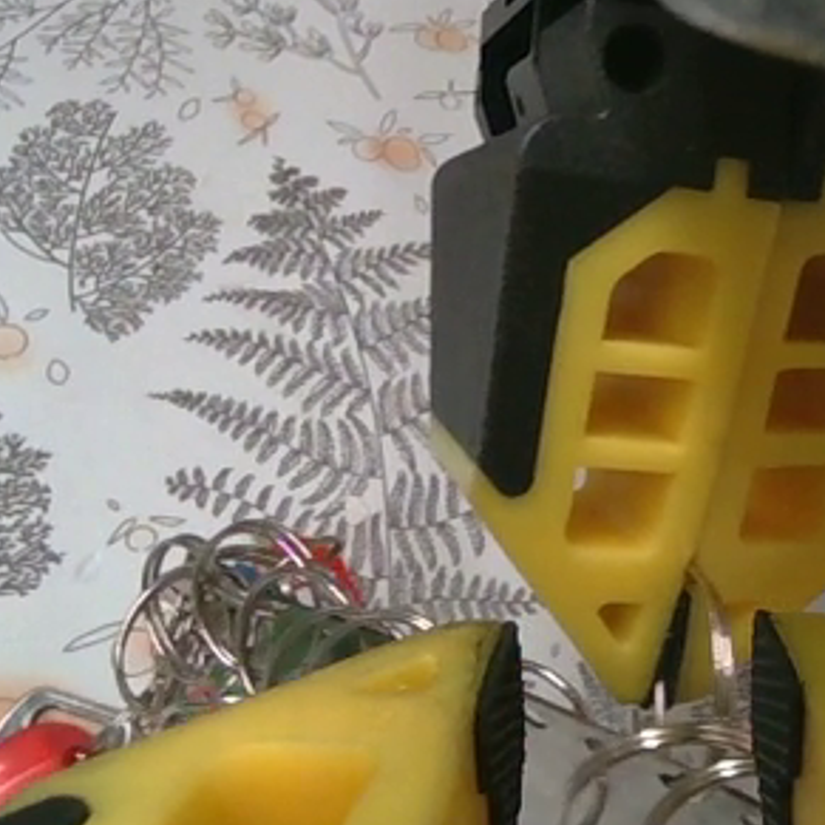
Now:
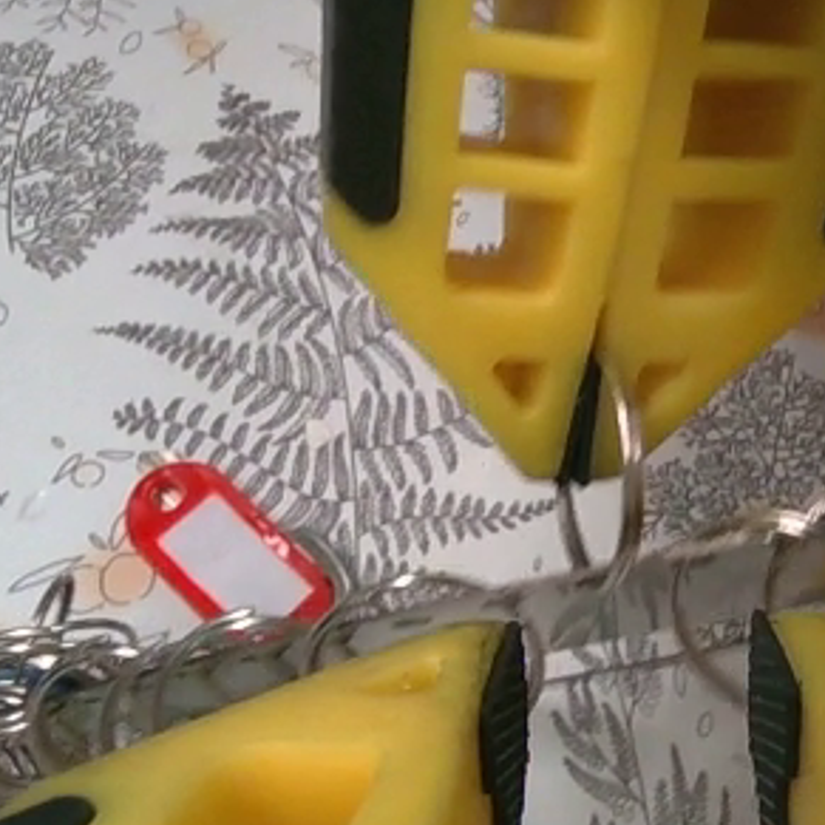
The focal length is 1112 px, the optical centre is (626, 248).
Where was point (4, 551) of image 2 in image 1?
[61, 610]
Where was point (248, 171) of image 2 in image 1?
[296, 245]
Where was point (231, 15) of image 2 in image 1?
[283, 88]
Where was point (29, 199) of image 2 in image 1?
[90, 260]
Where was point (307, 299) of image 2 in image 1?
[349, 377]
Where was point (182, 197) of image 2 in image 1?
[234, 267]
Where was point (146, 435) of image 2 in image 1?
[196, 502]
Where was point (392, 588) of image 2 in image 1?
hidden
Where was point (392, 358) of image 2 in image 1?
[427, 440]
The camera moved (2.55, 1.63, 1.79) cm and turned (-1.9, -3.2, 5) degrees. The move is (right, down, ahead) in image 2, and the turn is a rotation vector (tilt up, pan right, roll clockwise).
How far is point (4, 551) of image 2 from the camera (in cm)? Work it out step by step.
Match in image 1: (61, 610)
Lens distortion: too large to triangulate
Depth by eye ~ 21.4 cm
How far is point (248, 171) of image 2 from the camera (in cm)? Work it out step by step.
Match in image 1: (296, 245)
Lens distortion: small
Corrected for the turn = (296, 245) rotated by (1.9, 3.2, -5) degrees = (362, 234)
Parallax in x = 362 - 248 = 114 px
Pixels from centre = 362 - 626 = -264 px
Depth = (focal length * move right - pixels from centre * move ahead) / parallax = (1112 * 2.55 - (-264) * 1.79) / 114 = (2835.6 - (-472.56)) / 114 = 3308.16 / 114 = 29.0 cm
